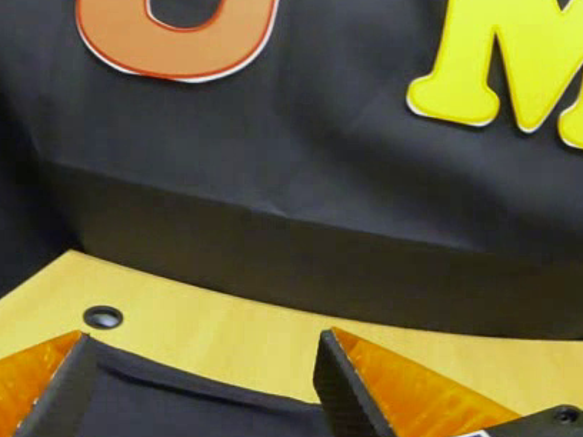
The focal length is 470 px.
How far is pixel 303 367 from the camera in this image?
58.0cm

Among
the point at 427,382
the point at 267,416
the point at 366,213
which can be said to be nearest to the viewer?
the point at 427,382

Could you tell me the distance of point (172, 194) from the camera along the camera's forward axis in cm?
60.2

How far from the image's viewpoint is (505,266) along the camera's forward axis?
0.60 meters

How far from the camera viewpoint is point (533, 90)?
0.50m

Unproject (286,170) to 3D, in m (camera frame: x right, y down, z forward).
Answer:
(-0.006, -0.069, 0.580)

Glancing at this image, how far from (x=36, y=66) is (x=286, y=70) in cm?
35.9

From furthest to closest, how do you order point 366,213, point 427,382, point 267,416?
point 366,213 → point 267,416 → point 427,382

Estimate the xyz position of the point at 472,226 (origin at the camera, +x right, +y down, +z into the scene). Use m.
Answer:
(0.240, 0.018, 0.575)

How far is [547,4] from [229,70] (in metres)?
0.43

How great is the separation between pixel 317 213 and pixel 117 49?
364 millimetres

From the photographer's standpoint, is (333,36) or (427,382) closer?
(427,382)

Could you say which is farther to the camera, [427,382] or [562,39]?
[562,39]

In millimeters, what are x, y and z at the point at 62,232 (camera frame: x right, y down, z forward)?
(-382, 35, 700)

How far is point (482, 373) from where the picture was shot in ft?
1.96

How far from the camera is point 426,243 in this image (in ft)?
1.95

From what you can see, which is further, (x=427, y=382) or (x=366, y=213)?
(x=366, y=213)

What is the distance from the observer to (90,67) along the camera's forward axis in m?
0.54

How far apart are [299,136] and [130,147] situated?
0.749 feet

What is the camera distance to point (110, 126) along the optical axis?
22.55 inches

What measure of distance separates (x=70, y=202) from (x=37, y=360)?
0.59 meters

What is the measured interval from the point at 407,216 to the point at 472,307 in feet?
0.69

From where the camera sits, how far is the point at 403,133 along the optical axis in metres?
0.54
